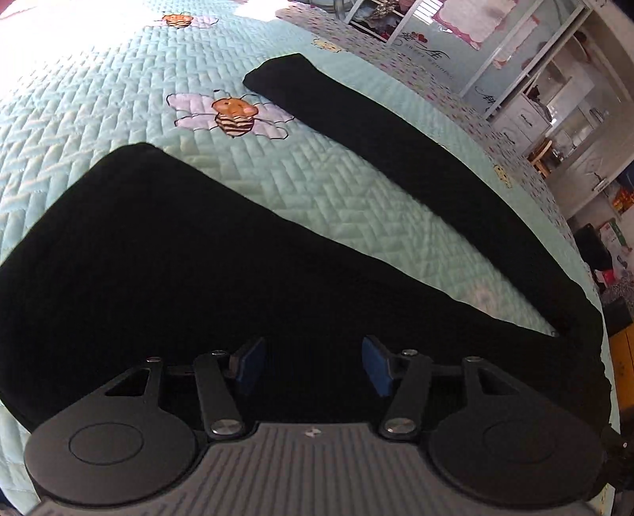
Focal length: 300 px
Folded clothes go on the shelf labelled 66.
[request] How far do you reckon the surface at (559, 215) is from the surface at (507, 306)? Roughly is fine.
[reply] 1053 millimeters
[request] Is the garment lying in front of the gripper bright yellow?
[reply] No, the garment is black.
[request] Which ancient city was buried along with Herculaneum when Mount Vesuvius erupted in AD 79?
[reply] Pompeii was buried in that eruption.
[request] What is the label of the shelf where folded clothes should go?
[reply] Folded clothes should go on shelf 66.
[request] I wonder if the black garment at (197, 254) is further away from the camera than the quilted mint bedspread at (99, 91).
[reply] nope
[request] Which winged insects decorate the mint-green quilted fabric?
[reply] Cartoon bees
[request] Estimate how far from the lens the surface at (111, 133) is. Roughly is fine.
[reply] 190 millimeters
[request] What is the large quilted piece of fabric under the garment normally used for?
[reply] Covering a bed
